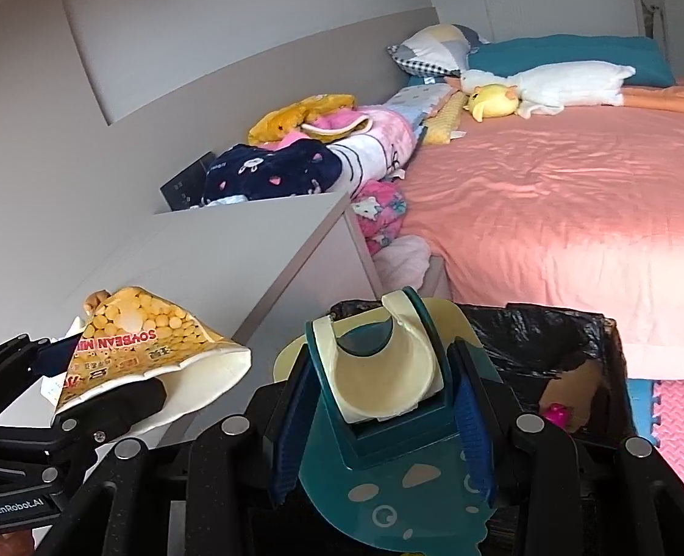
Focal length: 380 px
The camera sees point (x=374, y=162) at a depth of 35.7 inches.
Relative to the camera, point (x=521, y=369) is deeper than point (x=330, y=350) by 10.4 inches.
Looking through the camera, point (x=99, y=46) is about 21.2 inches away.
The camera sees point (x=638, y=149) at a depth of 31.3 inches.
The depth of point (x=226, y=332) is 12.8 inches.
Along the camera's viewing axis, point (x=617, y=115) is 38.9 inches out.
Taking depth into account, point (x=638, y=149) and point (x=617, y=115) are 12.2 inches apart.
